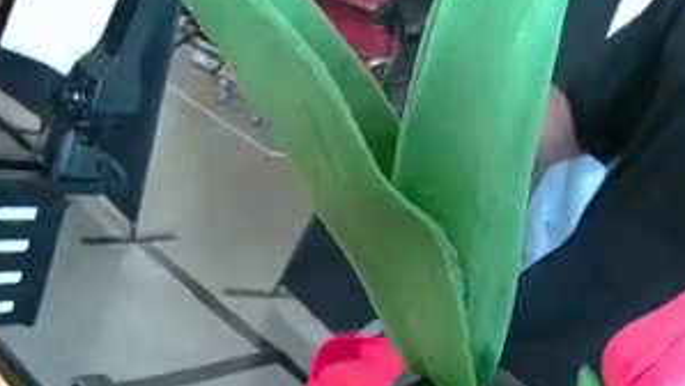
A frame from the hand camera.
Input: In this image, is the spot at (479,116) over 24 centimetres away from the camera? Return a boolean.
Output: False
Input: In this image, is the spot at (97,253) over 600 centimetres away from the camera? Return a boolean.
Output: False
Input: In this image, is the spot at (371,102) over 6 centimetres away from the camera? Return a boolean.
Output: True
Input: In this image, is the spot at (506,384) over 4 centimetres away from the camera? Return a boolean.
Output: True
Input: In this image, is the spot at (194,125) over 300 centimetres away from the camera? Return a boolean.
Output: True
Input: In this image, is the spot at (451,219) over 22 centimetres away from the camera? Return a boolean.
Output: False
